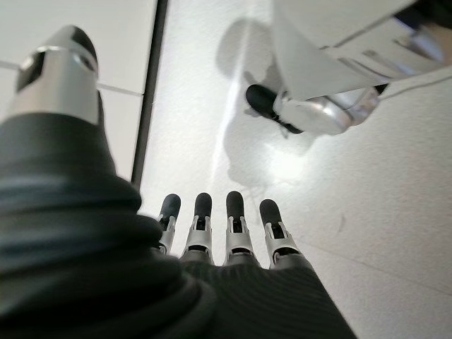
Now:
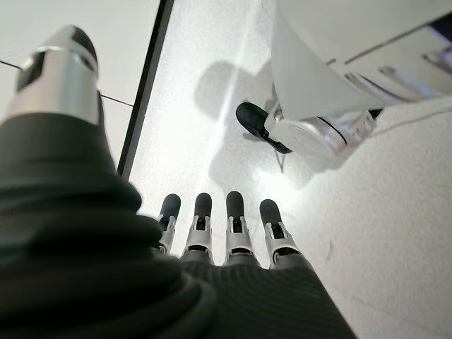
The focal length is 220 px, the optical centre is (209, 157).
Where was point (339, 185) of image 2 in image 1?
[351, 161]
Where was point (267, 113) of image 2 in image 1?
[275, 95]
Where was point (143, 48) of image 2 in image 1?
[147, 34]
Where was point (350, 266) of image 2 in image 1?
[361, 236]
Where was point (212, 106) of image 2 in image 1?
[220, 89]
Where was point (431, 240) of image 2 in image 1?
[441, 209]
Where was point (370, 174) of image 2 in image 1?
[382, 148]
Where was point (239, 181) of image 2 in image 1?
[251, 164]
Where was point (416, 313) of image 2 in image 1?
[424, 276]
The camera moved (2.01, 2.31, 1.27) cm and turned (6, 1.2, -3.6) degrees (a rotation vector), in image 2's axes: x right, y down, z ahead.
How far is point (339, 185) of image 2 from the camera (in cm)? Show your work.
Match in image 1: (351, 161)
Lens distortion: small
Without the rotation = (351, 161) rotated by (-6, -1.2, 3.6) degrees = (345, 193)
Shift in y = 193 - 185 = 8 px, too small to triangulate
Depth by eye ≈ 54.9 cm
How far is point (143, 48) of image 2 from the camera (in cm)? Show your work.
Match in image 1: (147, 34)
Lens distortion: small
Without the rotation = (147, 34) rotated by (-6, -1.2, 3.6) degrees = (152, 59)
Shift in y = 59 - 48 = 11 px
Pixels from centre = 59 - 157 = -98 px
Depth = (focal length × move down - pixels from centre × move ahead) / shift = (220 × 2.31 - (-98) × 1.27) / 11 = (508.2 - (-124.46)) / 11 = 632.66 / 11 = 57.5 cm
